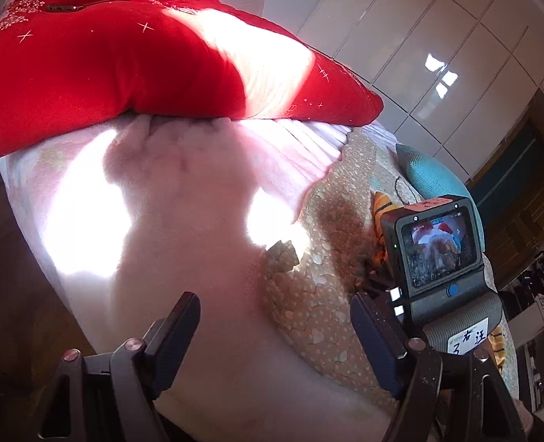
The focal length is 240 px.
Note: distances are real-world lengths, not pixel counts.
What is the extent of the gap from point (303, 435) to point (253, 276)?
0.423ft

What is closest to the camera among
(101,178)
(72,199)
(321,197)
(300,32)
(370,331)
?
(370,331)

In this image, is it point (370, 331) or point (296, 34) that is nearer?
point (370, 331)

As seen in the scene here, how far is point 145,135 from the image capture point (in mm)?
239

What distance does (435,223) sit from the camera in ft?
0.494

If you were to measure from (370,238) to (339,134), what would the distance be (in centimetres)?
38.5

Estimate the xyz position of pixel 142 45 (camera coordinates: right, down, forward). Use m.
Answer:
(-0.129, -0.175, 0.167)

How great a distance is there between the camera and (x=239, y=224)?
222 mm

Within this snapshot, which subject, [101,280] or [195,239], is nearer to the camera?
[101,280]

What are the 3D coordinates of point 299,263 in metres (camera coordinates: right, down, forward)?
(0.025, 0.039, 0.218)

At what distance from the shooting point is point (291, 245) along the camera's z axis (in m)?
0.228

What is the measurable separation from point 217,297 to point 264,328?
0.040 m

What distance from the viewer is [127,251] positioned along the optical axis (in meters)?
0.148

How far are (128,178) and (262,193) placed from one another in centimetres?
14.7

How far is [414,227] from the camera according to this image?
152 mm

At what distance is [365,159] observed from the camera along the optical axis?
0.570 metres

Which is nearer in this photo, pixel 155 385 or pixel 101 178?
pixel 155 385

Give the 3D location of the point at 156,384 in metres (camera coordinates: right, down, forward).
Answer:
(-0.039, 0.054, 0.060)

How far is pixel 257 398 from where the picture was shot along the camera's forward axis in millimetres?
123

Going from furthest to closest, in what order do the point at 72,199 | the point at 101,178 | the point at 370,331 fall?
the point at 101,178
the point at 72,199
the point at 370,331

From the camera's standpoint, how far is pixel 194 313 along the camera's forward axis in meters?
0.107

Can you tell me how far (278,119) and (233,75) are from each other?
7.86 inches

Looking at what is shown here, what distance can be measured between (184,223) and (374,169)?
514 millimetres
